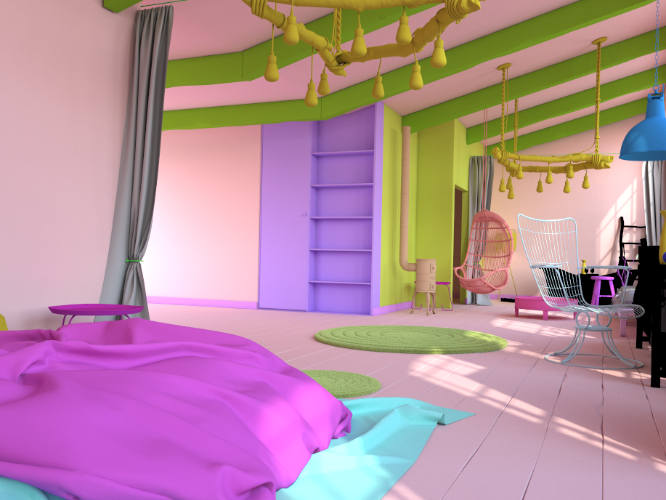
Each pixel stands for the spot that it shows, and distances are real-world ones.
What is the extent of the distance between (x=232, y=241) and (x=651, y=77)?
7.37 meters

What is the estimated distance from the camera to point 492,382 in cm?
432

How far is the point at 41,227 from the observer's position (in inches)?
171

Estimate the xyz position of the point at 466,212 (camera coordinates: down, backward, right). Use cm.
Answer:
(-70, -1214, 251)

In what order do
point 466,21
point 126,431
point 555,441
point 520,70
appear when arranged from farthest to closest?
point 520,70
point 466,21
point 555,441
point 126,431

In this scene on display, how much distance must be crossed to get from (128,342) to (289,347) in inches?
114

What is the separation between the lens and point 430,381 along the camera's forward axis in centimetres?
430

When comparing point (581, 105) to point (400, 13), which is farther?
point (581, 105)

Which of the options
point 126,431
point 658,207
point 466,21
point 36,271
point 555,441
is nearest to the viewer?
point 126,431

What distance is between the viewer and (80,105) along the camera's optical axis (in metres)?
4.66

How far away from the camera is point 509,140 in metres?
13.5

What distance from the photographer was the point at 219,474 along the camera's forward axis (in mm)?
1772

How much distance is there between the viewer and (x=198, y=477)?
173 cm

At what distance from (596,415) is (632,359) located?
2361 mm

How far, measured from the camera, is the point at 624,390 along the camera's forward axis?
416cm

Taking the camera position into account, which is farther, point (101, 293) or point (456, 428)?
point (101, 293)

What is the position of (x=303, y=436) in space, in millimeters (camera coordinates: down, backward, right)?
(699, -2408, -112)

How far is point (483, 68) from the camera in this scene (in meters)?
8.89

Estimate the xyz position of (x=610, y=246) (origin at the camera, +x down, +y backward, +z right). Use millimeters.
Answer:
(-64, -12927, 5535)

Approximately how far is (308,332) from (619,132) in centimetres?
902

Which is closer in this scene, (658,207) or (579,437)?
(579,437)

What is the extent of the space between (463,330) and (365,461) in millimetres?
4682

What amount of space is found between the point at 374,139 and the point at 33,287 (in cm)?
578
